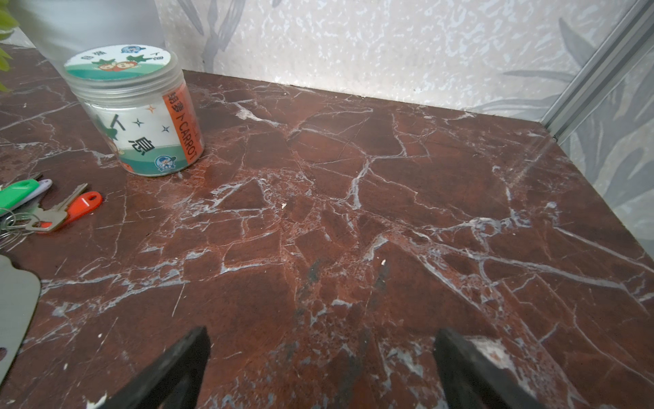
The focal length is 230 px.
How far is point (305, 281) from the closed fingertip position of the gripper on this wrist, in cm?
8.3

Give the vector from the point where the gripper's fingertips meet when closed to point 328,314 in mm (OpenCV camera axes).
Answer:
(8, 21, 68)

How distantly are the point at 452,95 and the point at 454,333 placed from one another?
41.9 cm

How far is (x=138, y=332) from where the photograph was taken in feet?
0.49

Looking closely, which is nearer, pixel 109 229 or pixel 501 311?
pixel 501 311

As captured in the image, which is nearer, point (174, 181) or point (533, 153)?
point (174, 181)

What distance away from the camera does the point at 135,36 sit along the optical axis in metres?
0.24

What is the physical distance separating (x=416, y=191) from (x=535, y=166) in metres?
0.17

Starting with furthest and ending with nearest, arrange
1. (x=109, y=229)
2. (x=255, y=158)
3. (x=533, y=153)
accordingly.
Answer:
(x=533, y=153)
(x=255, y=158)
(x=109, y=229)

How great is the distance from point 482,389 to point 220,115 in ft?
1.13

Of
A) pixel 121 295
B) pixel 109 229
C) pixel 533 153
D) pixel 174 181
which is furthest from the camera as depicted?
pixel 533 153

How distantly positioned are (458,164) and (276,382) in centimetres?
28.2

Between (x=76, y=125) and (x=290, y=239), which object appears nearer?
(x=290, y=239)

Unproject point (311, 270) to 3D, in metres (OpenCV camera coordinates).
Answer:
(-0.005, 0.048, 0.182)

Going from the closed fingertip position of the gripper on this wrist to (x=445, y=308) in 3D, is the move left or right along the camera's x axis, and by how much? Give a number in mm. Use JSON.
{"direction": "right", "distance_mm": 95}

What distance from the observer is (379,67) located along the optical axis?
1.253 feet

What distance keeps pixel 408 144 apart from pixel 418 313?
0.664 feet

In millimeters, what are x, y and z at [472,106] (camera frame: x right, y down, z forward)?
(267, -162, 398)

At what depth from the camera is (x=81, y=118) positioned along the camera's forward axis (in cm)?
29.0

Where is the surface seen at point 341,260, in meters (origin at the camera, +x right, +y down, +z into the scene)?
(0.019, 0.042, 0.189)

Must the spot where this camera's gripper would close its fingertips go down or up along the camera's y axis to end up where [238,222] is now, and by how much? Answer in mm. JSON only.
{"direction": "up", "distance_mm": 37}

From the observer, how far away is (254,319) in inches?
6.21

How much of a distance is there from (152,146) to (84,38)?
0.390ft

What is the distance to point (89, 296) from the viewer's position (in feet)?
0.53

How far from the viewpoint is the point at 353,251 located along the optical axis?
195 millimetres

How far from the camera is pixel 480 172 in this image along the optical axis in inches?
10.69

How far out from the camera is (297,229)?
206 millimetres
